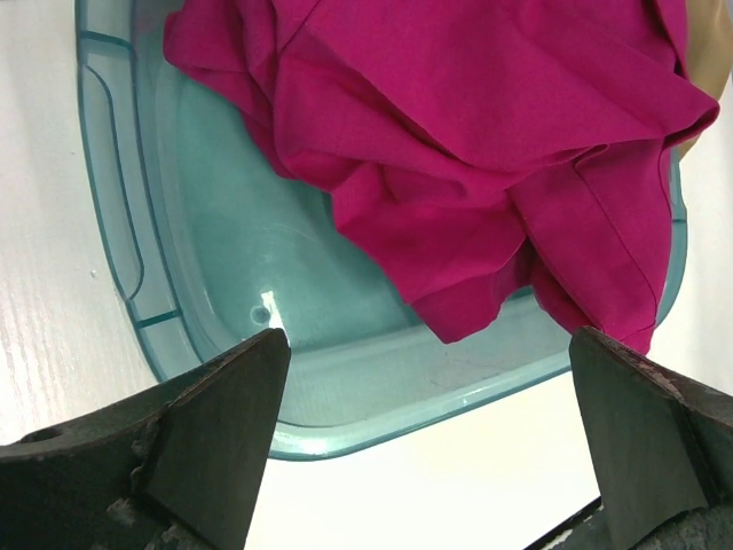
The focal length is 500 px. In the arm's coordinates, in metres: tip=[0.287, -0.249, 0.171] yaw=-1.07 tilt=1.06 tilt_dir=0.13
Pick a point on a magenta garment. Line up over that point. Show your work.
Magenta garment: pixel (482, 119)
Spot straight below the gripper: (276, 325)
Gap right in the picture ≈ 0.086 m
Gap up in the picture ≈ 0.111 m
Picture right, in the arm's axes = (cos(yaw), sin(yaw)) = (cos(-1.07), sin(-1.07)) = (0.480, -0.877)
Picture up, in the arm's axes = (-sin(yaw), cos(yaw)) = (0.877, 0.480)
Move = gap right × picture right + gap up × picture up = 0.086 × (0.480, -0.877) + 0.111 × (0.877, 0.480) = (0.139, -0.022) m
Goal = tip + move = (0.287, -0.249) + (0.139, -0.022) = (0.426, -0.271) m
Distance to move = √(0.139² + (-0.022)²) = 0.141 m
Lined up already (within 0.02 m)? 0.141 ≥ 0.02, so no
